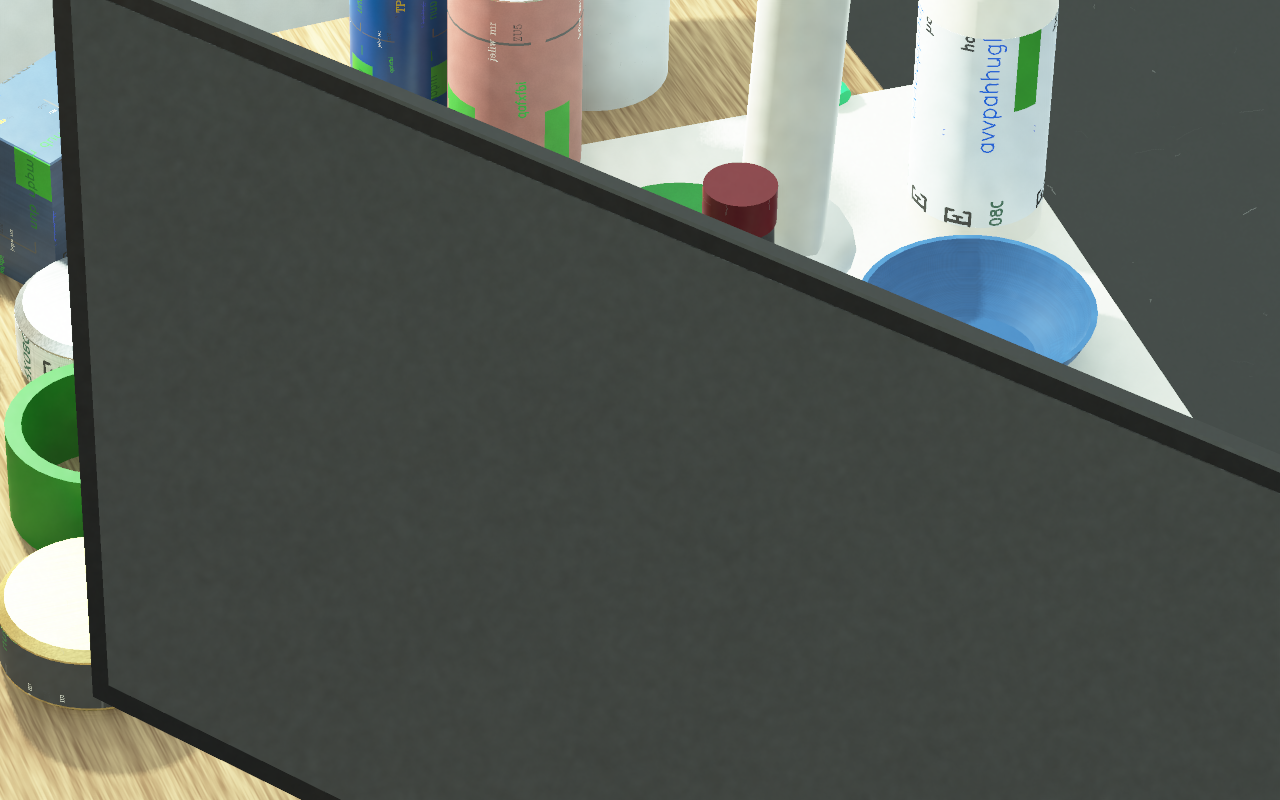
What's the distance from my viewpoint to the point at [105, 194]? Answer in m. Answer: 1.9
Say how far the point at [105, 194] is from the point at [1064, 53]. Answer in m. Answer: 2.4
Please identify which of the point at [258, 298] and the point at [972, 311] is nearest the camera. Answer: point at [258, 298]
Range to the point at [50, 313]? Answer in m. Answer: 2.5
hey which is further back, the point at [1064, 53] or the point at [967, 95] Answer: point at [1064, 53]
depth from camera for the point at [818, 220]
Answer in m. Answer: 2.4
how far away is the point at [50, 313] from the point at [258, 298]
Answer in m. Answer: 0.6
